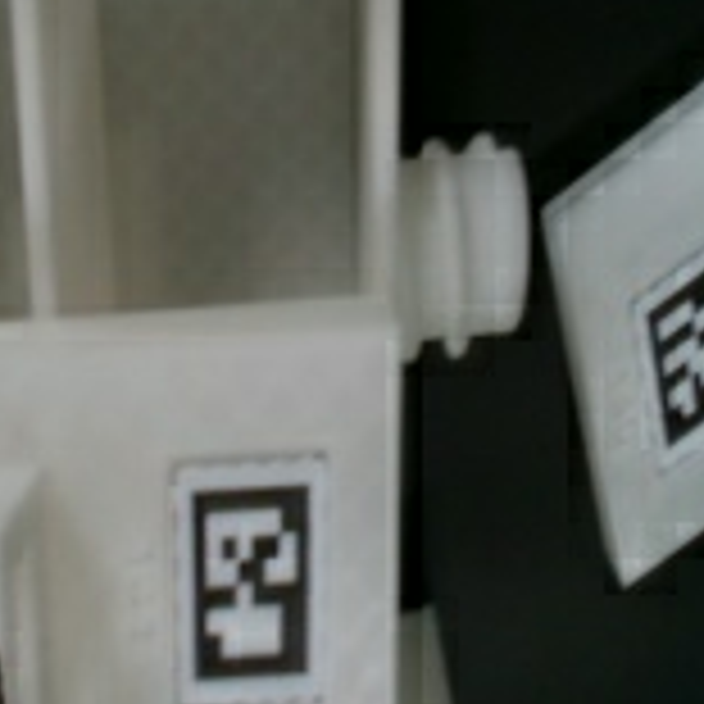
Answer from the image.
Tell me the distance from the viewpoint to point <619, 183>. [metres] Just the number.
0.166
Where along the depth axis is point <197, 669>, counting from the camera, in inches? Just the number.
4.8
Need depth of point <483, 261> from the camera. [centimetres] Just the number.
13.3
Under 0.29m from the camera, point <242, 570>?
yes
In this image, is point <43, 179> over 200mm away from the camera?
no
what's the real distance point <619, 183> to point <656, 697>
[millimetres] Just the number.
83
